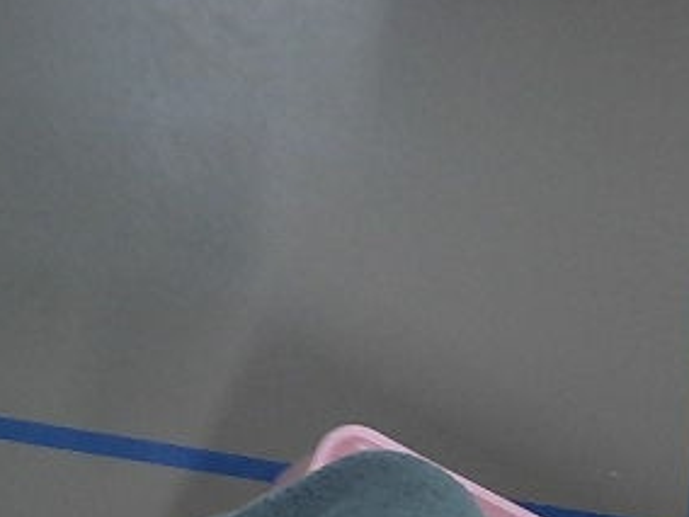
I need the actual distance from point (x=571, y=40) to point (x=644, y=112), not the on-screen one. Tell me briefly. 53 millimetres
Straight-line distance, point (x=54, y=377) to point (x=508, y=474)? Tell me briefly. Roughly 219 millimetres.
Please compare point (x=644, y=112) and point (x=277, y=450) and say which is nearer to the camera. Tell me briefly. Point (x=277, y=450) is closer to the camera.
